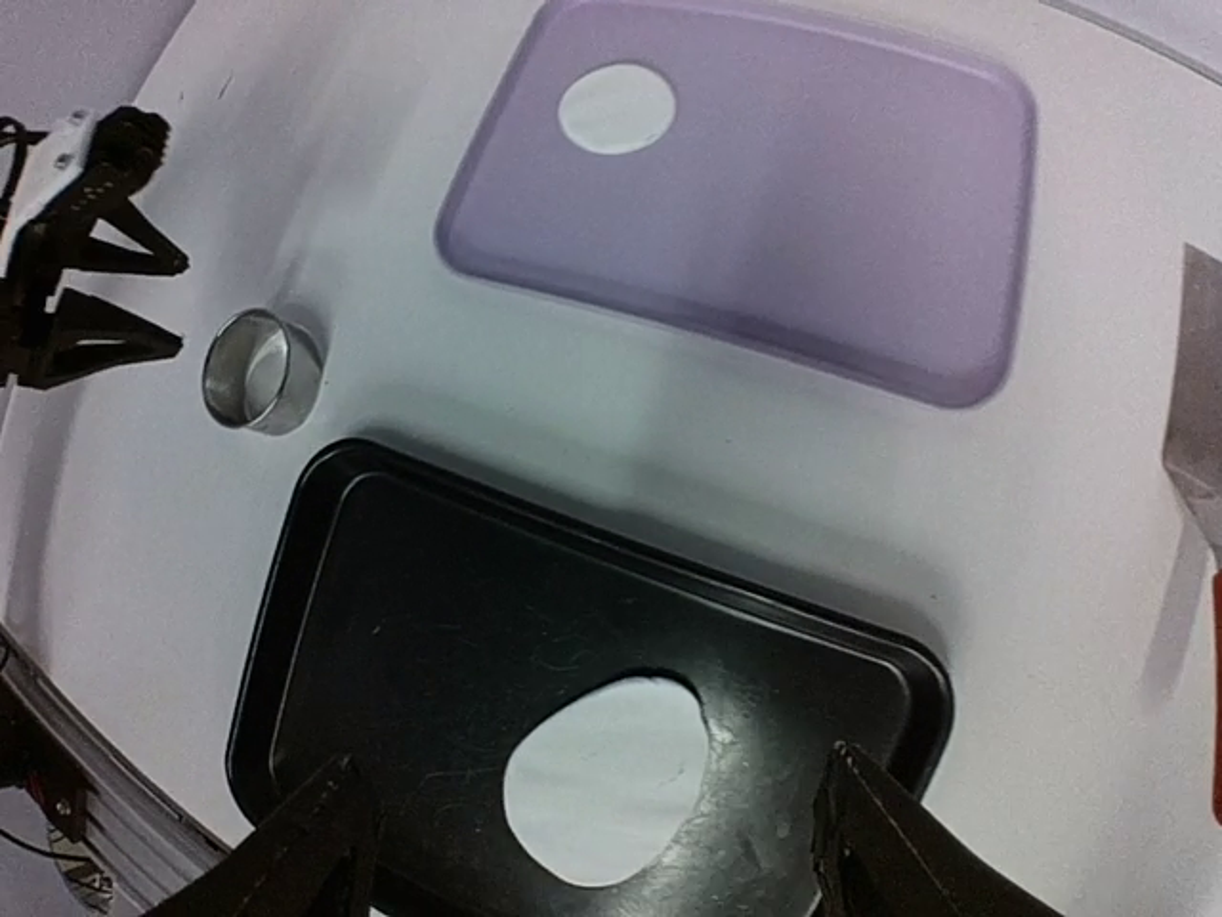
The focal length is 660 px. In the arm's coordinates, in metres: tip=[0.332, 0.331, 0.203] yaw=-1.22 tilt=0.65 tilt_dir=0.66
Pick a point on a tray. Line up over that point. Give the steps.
Tray: at (440, 612)
Going straight down, the gripper lands at: (695, 638)
Gap right in the image ≈ -0.129 m
Gap up in the image ≈ 0.011 m
Image right, in the arm's axes = (cos(yaw), sin(yaw)) = (cos(-1.22), sin(-1.22)) = (0.344, -0.939)
Image up, in the arm's axes = (-sin(yaw), cos(yaw)) = (0.939, 0.344)
Move = gap right * image right + gap up * image up = -0.129 * (0.344, -0.939) + 0.011 * (0.939, 0.344) = (-0.034, 0.125) m
Goal = tip + move = (0.332, 0.331) + (-0.034, 0.125) = (0.298, 0.456) m
Length of the move = sqrt((-0.034)^2 + 0.125^2) = 0.130 m
Lined up before moving (within 0.02 m)? 0.130 >= 0.02, so no
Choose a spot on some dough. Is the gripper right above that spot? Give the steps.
Dough: at (608, 778)
Going straight down, the gripper lands at: (695, 638)
Gap right in the image ≈ -0.042 m
Gap up in the image ≈ -0.069 m
Image right, in the arm's axes = (cos(yaw), sin(yaw)) = (cos(-1.22), sin(-1.22)) = (0.344, -0.939)
Image up, in the arm's axes = (-sin(yaw), cos(yaw)) = (0.939, 0.344)
Move = gap right * image right + gap up * image up = -0.042 * (0.344, -0.939) + (-0.069) * (0.939, 0.344) = (-0.079, 0.016) m
Goal = tip + move = (0.332, 0.331) + (-0.079, 0.016) = (0.253, 0.347) m
Length of the move = sqrt((-0.079)^2 + 0.016^2) = 0.081 m
Lined up (within 0.02 m)? 0.081 >= 0.02, so no
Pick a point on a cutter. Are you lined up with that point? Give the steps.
Cutter: at (262, 371)
Going straight down, the gripper lands at: (695, 638)
Gap right in the image ≈ -0.258 m
Gap up in the image ≈ 0.152 m
Image right, in the arm's axes = (cos(yaw), sin(yaw)) = (cos(-1.22), sin(-1.22)) = (0.344, -0.939)
Image up, in the arm's axes = (-sin(yaw), cos(yaw)) = (0.939, 0.344)
Move = gap right * image right + gap up * image up = -0.258 * (0.344, -0.939) + 0.152 * (0.939, 0.344) = (0.054, 0.295) m
Goal = tip + move = (0.332, 0.331) + (0.054, 0.295) = (0.386, 0.626) m
Length of the move = sqrt(0.054^2 + 0.295^2) = 0.300 m
Lined up (within 0.02 m)? 0.300 >= 0.02, so no
